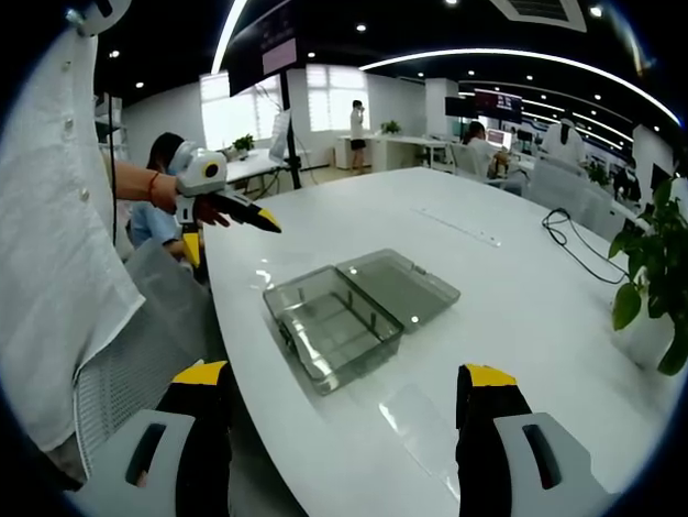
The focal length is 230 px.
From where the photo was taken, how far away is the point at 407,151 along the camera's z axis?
3839mm

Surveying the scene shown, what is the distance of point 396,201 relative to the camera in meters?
0.729

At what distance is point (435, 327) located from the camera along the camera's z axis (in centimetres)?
29.4

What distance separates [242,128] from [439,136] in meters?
3.928

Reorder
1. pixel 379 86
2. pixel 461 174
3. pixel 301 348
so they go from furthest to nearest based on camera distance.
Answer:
pixel 379 86 > pixel 461 174 > pixel 301 348

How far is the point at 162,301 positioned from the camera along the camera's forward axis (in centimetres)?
24.7

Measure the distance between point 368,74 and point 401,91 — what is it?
1088 mm

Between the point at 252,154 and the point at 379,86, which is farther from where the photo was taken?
the point at 379,86

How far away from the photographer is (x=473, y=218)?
0.604 metres

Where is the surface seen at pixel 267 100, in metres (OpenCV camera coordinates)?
(-1.622, -3.371, 3.936)

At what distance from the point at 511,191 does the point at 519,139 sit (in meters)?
4.619

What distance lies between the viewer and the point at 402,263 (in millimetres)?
381

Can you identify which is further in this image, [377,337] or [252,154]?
[252,154]

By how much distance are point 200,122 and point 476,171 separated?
4.913 m

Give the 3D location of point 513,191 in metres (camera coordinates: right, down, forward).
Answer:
(1.700, -0.678, 1.810)

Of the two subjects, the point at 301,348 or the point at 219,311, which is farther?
the point at 219,311

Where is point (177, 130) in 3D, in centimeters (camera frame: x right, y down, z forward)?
(-340.4, -265.1, 331.2)

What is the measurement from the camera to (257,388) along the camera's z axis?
227 millimetres

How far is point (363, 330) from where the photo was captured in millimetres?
300

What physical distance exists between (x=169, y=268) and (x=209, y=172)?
168 mm

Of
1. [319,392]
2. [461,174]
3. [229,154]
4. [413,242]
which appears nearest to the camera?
[319,392]

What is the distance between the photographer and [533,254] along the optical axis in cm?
42.3

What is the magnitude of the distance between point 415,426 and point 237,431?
0.616ft
